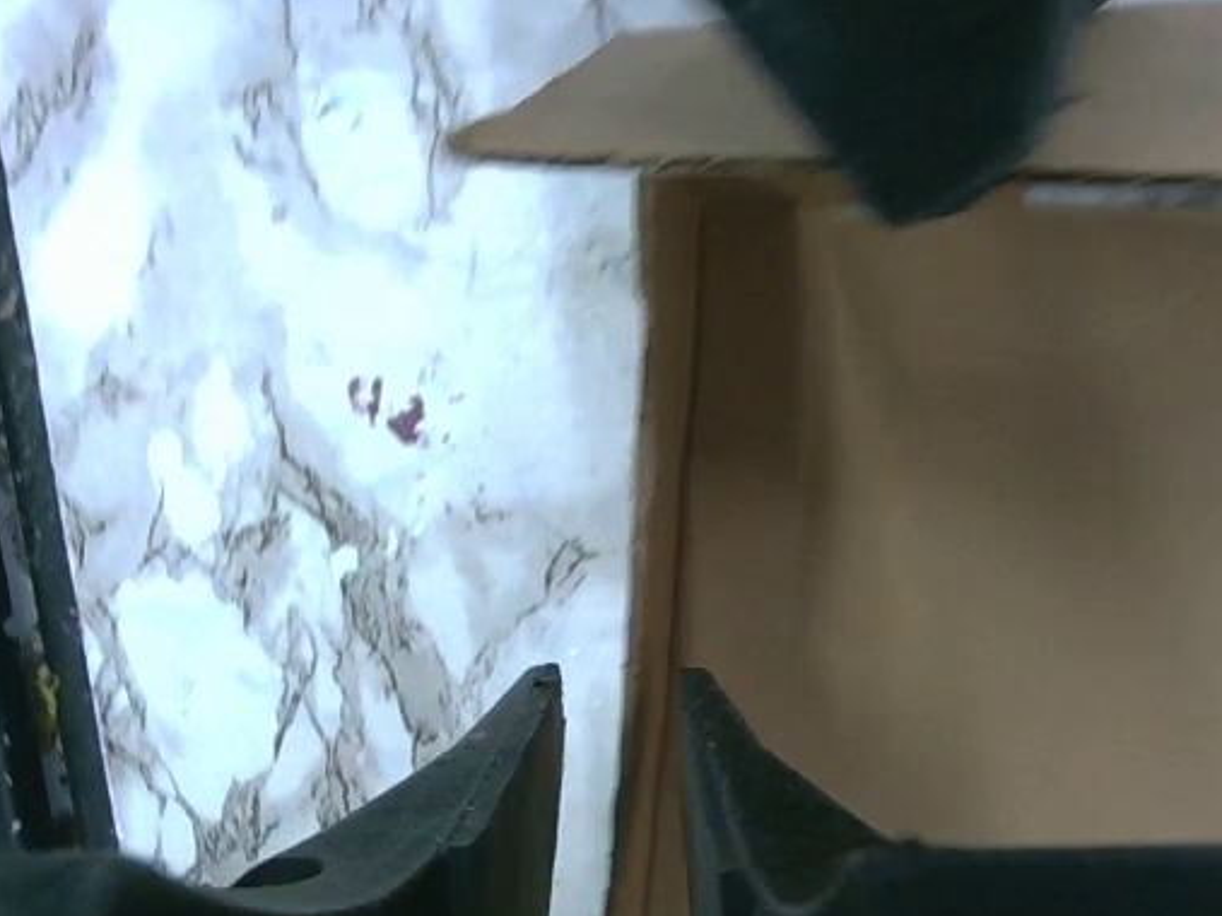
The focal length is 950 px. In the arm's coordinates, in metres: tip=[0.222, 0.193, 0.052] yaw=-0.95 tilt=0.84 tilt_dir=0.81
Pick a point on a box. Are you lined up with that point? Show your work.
Box: pixel (1030, 488)
Where the gripper would land if lowered vertically: (671, 652)
Offset right in the image ≈ 0.068 m
Offset up in the image ≈ 0.031 m
Image right, in the arm's axes = (cos(yaw), sin(yaw)) = (cos(-0.95), sin(-0.95)) = (0.582, -0.813)
Image up, in the arm's axes = (-sin(yaw), cos(yaw)) = (0.813, 0.582)
Move = offset right × image right + offset up × image up = 0.068 × (0.582, -0.813) + 0.031 × (0.813, 0.582) = (0.065, -0.037) m
Target = tip + move = (0.222, 0.193) + (0.065, -0.037) = (0.287, 0.156) m
Length of the move = √(0.065² + (-0.037)²) = 0.075 m
Lined up (within 0.02 m)? 0.075 ≥ 0.02, so no
